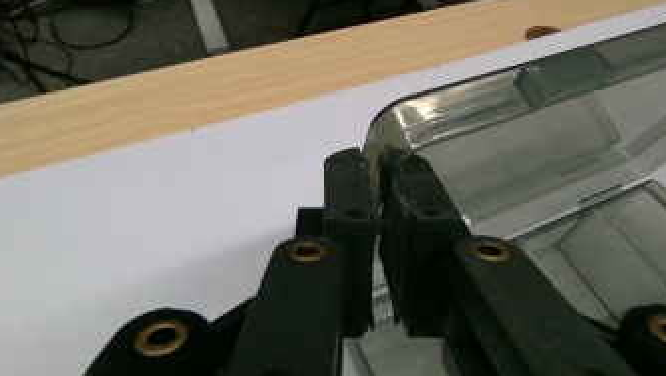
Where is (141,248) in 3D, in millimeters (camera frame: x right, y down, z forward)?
(-110, 35, 253)

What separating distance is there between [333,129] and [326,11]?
123.0 cm

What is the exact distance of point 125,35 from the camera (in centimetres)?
137.9

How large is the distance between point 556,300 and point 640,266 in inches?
7.60

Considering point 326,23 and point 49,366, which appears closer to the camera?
point 49,366

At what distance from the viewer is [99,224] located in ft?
0.86

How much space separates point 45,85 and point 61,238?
1.22 m

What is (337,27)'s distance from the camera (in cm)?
137.3

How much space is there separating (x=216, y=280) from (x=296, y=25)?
52.67 inches

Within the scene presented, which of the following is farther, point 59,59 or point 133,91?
point 59,59

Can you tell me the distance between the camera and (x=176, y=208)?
27.1cm

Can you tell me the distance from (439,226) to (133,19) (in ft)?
5.25

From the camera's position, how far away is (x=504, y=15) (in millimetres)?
445

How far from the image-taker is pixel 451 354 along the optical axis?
7.5 cm

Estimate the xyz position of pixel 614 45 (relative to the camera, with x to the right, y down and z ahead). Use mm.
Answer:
(72, -37, 109)

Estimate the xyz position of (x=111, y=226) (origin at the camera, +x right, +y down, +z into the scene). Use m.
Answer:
(-0.131, 0.023, 0.261)

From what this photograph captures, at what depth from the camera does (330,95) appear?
33.4 centimetres

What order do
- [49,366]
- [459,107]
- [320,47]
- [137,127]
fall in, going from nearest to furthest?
[459,107], [49,366], [137,127], [320,47]

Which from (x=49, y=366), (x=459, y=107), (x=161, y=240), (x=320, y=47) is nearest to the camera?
(x=459, y=107)

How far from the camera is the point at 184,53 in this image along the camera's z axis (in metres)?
1.34

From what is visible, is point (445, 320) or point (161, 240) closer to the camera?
point (445, 320)

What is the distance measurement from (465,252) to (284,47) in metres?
0.36

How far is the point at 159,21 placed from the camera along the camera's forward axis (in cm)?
142.6
